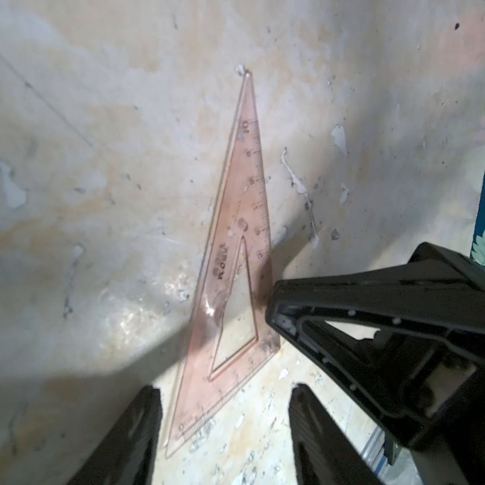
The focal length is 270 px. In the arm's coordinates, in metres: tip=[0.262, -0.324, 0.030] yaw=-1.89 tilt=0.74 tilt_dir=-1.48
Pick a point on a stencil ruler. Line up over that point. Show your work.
Stencil ruler: at (235, 277)
Going straight down, the gripper lands at: (198, 369)
Gap right in the picture ≈ 0.018 m
Gap up in the picture ≈ 0.033 m
Picture right, in the arm's axes = (cos(yaw), sin(yaw)) = (cos(-1.89), sin(-1.89)) = (-0.314, -0.949)
Picture up, in the arm's axes = (-sin(yaw), cos(yaw)) = (0.949, -0.314)
Move = gap right × picture right + gap up × picture up = 0.018 × (-0.314, -0.949) + 0.033 × (0.949, -0.314) = (0.026, -0.027) m
New position = tip + move = (0.262, -0.324) + (0.026, -0.027) = (0.288, -0.351) m
Length of the move = √(0.026² + (-0.027)²) = 0.037 m
Already lined up (within 0.02 m)? 0.037 ≥ 0.02, so no
